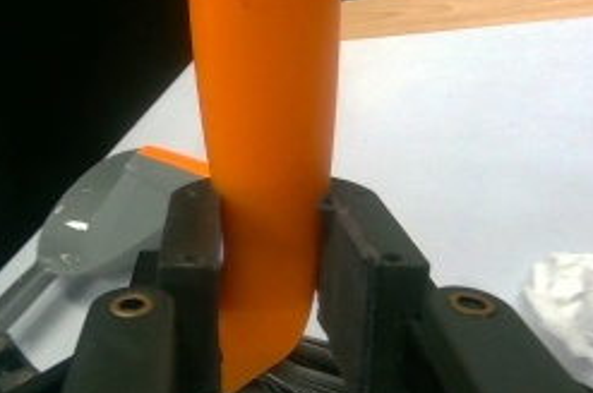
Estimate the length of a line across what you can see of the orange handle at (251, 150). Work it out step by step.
Actual span ≈ 2.2 cm
Opposite edges: (207, 150), (330, 150)
Span in the image = 330 − 207 = 123 px
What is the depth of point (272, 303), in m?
0.10
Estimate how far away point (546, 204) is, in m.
0.24
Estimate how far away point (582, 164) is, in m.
0.24
